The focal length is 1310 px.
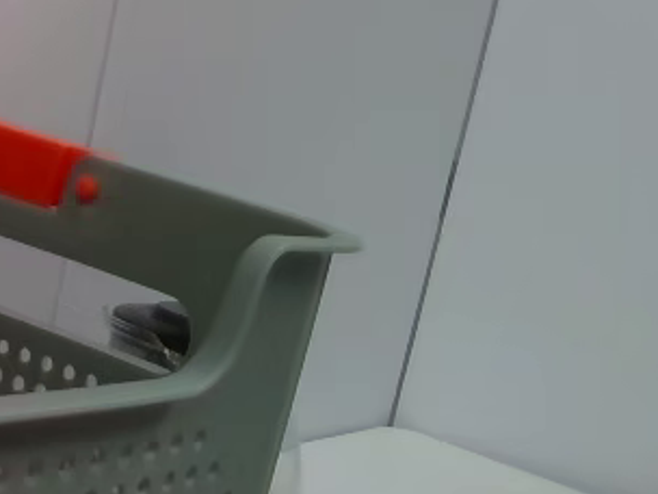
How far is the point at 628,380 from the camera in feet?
3.016

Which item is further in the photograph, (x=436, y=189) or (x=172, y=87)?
(x=436, y=189)

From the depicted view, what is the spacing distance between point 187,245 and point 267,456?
0.296 ft

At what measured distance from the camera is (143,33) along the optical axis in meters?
0.669

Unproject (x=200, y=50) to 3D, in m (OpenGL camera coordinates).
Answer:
(-0.067, 0.102, -0.707)

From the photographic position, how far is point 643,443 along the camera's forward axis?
91.4cm

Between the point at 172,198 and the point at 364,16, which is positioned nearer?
the point at 172,198

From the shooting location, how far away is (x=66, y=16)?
2.043 ft

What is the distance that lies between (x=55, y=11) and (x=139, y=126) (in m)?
0.083

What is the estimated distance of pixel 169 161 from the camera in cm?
70.8

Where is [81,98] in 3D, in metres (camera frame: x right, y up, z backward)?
(-0.116, 0.069, -0.643)

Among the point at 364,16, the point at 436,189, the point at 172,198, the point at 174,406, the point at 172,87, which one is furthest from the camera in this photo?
the point at 436,189

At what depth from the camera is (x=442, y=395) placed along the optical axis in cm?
99.0

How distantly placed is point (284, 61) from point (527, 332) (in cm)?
30.2

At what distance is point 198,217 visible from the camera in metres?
0.431

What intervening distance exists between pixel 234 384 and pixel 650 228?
62.4 centimetres

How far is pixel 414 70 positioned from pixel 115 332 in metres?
0.374

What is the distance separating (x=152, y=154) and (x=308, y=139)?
0.467 ft

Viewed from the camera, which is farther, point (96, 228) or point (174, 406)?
point (96, 228)

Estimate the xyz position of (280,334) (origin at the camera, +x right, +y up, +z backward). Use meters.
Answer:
(-0.013, -0.024, -0.355)

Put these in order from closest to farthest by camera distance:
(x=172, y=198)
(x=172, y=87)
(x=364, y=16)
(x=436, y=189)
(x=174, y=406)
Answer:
1. (x=174, y=406)
2. (x=172, y=198)
3. (x=172, y=87)
4. (x=364, y=16)
5. (x=436, y=189)

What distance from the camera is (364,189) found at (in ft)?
2.901

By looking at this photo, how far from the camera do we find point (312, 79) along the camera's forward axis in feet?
2.629
